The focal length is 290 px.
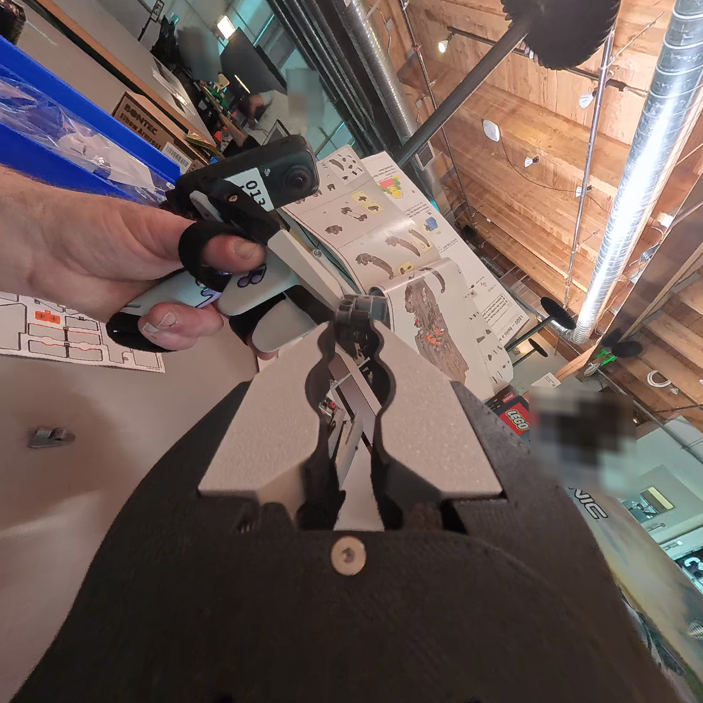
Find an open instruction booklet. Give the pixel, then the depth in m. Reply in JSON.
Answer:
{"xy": [403, 243], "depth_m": 0.491}

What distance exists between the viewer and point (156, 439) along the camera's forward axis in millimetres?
263

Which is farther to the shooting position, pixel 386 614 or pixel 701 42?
pixel 701 42

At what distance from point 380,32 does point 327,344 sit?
6.239 metres

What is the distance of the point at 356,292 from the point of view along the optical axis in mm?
440

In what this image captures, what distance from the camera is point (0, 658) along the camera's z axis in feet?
0.458

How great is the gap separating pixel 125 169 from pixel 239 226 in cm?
22.9

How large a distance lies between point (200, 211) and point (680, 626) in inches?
24.88

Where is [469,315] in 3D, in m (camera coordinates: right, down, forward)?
(0.204, -0.062, 0.510)

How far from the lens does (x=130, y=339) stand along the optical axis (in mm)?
180

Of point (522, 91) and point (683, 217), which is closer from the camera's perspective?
point (683, 217)

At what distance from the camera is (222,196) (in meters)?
0.176

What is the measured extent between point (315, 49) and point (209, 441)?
21.894 feet

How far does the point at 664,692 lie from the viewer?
40 mm

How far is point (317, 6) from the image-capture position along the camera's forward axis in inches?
159.34

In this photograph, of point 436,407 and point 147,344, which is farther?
point 147,344

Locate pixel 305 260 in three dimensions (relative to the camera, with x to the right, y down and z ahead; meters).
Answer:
(-0.026, -0.051, 0.165)

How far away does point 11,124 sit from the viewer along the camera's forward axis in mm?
247
